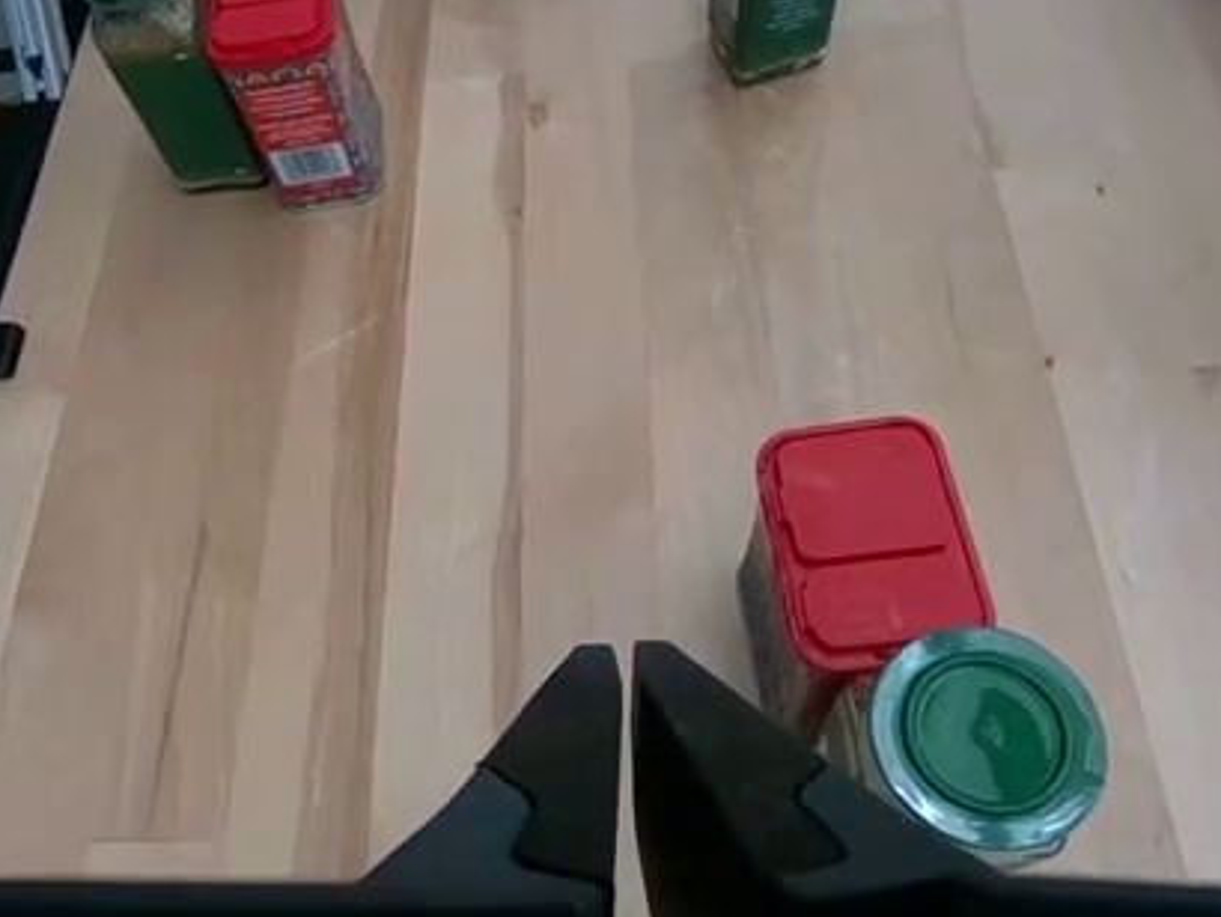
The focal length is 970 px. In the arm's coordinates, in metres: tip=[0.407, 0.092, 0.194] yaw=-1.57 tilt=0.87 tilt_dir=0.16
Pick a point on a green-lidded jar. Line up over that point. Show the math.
Green-lidded jar: at (969, 736)
Where the gripper would land: (687, 895)
Offset right in the image: about 0.060 m
Offset up in the image: about 0.016 m
Image right, in the arm's axes = (cos(yaw), sin(yaw)) = (cos(-1.57), sin(-1.57)) = (0.001, -1.000)
Image up, in the arm's axes = (-sin(yaw), cos(yaw)) = (1.000, 0.001)
Move = offset right * image right + offset up * image up = 0.060 * (0.001, -1.000) + 0.016 * (1.000, 0.001) = (0.016, -0.060) m
New position = tip + move = (0.407, 0.092) + (0.016, -0.060) = (0.423, 0.032) m
Distance to move = sqrt(0.016^2 + (-0.060)^2) = 0.062 m
Already lined up (within 0.02 m)? 0.062 >= 0.02, so no
